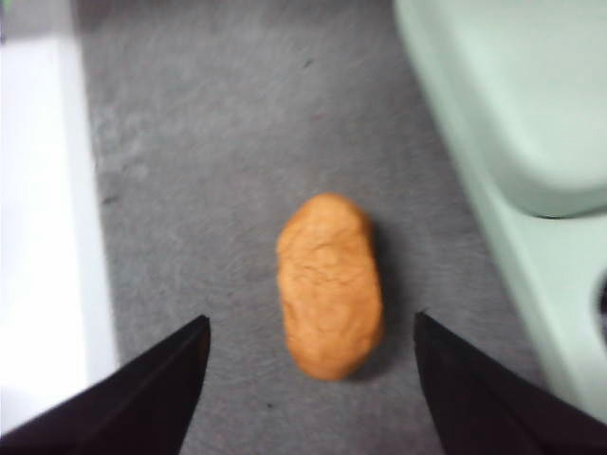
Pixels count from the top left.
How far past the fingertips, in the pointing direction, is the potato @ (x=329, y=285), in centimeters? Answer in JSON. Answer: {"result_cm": 7.6}
